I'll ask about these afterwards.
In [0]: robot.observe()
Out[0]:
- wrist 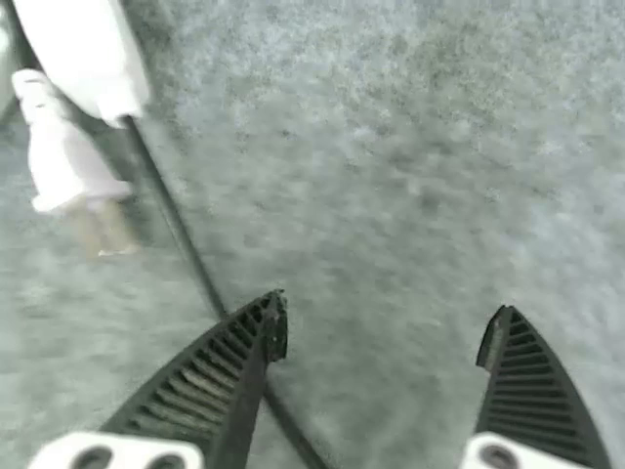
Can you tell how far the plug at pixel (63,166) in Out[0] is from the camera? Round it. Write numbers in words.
twelve centimetres
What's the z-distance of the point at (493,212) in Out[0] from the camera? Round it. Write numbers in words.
fifteen centimetres
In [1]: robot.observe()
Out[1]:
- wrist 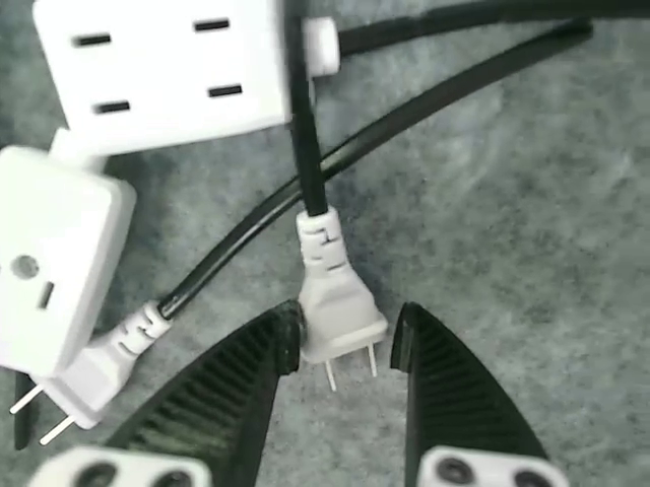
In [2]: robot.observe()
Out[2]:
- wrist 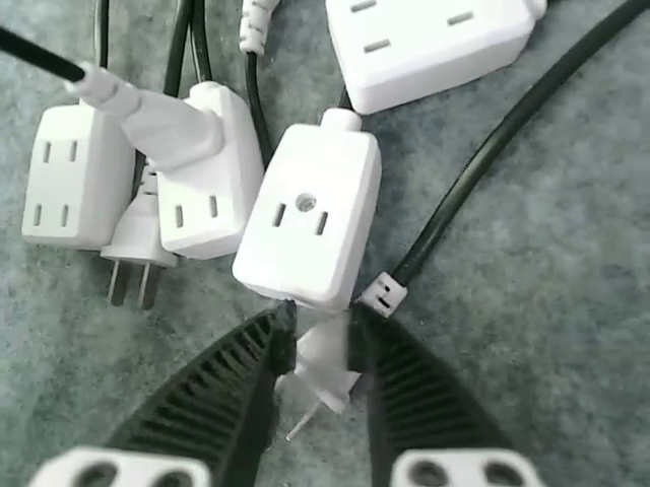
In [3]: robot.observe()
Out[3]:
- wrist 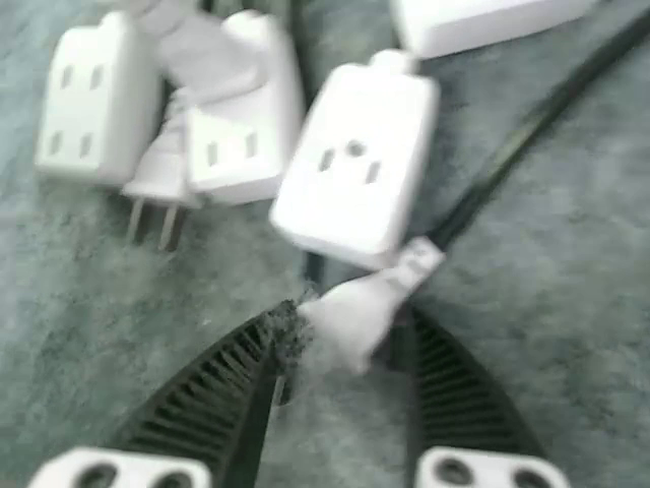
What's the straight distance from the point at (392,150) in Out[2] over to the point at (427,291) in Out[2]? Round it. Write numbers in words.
four centimetres
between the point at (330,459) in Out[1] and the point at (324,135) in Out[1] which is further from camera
the point at (330,459) in Out[1]
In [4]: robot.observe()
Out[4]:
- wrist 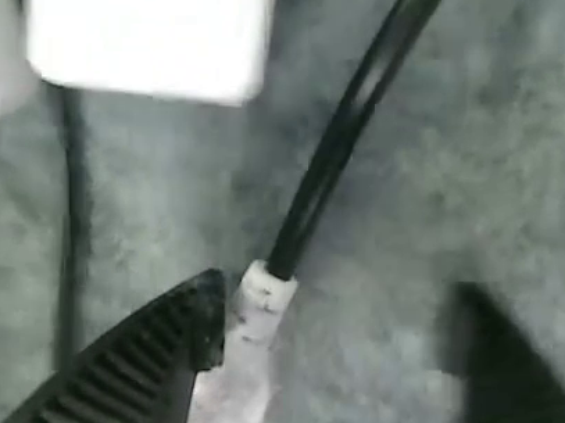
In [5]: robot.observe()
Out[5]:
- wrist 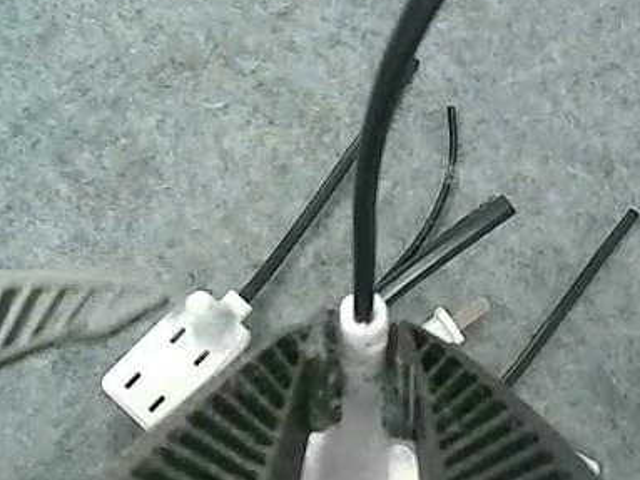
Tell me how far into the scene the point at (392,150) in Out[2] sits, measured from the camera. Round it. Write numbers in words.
fourteen centimetres
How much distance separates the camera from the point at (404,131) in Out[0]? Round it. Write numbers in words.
fifteen centimetres
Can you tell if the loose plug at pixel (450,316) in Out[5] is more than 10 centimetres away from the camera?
yes
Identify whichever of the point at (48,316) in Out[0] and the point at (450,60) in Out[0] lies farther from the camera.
the point at (450,60) in Out[0]
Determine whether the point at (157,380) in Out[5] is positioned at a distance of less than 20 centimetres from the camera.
no
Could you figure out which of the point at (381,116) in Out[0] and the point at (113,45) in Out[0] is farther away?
the point at (381,116) in Out[0]
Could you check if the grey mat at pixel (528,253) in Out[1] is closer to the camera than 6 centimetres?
no
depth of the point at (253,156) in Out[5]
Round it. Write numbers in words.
thirty-two centimetres
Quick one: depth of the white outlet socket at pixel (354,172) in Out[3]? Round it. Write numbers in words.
eleven centimetres
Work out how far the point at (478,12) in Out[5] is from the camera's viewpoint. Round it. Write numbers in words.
thirty-four centimetres
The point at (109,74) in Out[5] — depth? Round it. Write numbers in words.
thirty-two centimetres
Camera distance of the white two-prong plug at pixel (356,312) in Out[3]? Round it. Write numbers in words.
twelve centimetres
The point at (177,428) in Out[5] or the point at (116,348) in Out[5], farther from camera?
the point at (116,348) in Out[5]
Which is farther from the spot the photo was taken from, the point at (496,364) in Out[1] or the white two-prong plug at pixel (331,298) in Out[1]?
the point at (496,364) in Out[1]
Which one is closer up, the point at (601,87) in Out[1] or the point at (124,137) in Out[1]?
the point at (124,137) in Out[1]
